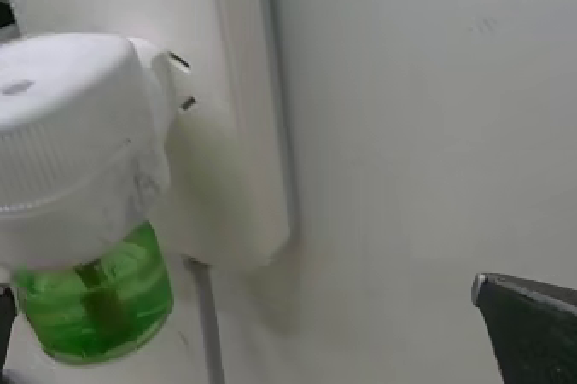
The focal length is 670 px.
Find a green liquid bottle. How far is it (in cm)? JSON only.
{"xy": [91, 302], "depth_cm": 17.8}
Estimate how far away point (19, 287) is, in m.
0.178
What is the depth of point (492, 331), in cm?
10.0
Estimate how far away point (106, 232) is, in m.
0.165
